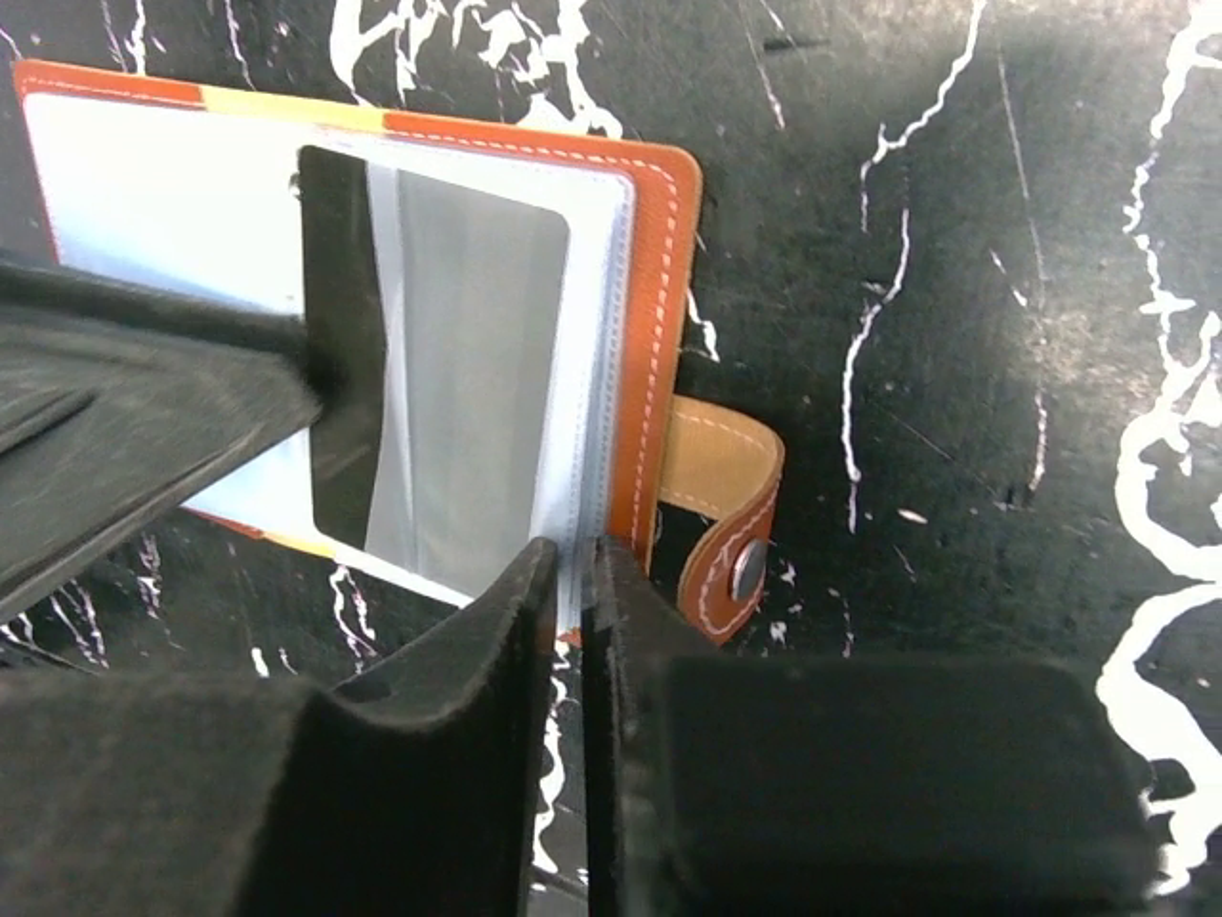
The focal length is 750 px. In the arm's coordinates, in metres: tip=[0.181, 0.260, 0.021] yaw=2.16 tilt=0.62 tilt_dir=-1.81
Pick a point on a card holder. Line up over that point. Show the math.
Card holder: pixel (201, 209)
Where the gripper would land: (571, 550)
Gap right in the picture ≈ -0.085 m
Gap up in the picture ≈ 0.060 m
Picture right, in the arm's axes = (cos(yaw), sin(yaw)) = (cos(2.16), sin(2.16)) = (-0.556, 0.831)
Picture up, in the arm's axes = (-sin(yaw), cos(yaw)) = (-0.831, -0.556)
Move = gap right * picture right + gap up * picture up = -0.085 * (-0.556, 0.831) + 0.060 * (-0.831, -0.556) = (-0.003, -0.104) m
New position = tip + move = (0.181, 0.260) + (-0.003, -0.104) = (0.178, 0.156) m
Length of the move = sqrt((-0.003)^2 + (-0.104)^2) = 0.104 m
Lined up before the move (within 0.02 m)? 0.104 >= 0.02, so no
